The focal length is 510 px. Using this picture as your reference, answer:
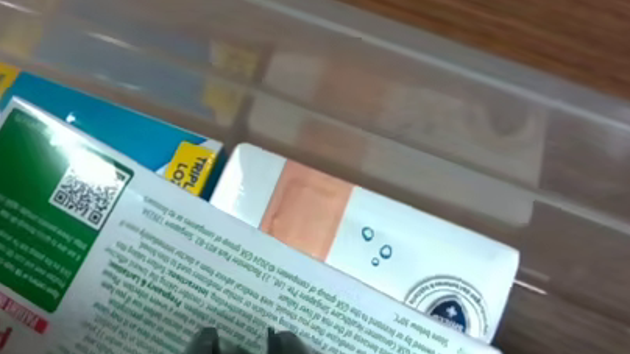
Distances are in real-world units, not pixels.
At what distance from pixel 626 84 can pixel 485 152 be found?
65 millimetres

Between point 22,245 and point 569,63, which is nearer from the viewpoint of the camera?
point 22,245

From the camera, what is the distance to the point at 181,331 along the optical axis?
0.406ft

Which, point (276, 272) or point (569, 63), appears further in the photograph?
point (569, 63)

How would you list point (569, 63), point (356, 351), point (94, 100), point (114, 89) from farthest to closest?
point (569, 63) → point (114, 89) → point (94, 100) → point (356, 351)

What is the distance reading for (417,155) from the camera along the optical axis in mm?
194

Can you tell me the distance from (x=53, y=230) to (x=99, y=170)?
0.065 ft

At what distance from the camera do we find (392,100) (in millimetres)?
199

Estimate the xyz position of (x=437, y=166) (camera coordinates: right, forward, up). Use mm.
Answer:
(45, 193, 4)

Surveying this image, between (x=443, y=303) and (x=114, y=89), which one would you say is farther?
(x=114, y=89)

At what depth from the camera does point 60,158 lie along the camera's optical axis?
133 mm

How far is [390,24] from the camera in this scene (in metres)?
0.208

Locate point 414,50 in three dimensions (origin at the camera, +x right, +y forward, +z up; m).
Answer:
(0.039, 0.205, 0.050)

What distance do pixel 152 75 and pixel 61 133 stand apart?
0.206ft

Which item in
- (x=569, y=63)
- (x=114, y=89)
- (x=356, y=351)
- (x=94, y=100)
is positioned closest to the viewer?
(x=356, y=351)

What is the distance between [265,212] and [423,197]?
0.078m

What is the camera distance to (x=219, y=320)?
0.123 metres

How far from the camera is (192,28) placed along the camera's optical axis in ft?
0.652

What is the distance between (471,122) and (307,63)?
0.218 ft

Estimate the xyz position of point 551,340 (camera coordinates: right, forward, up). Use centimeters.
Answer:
(7.9, 18.0, -5.5)

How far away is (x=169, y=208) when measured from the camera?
13.1 cm

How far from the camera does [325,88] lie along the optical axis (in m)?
0.197
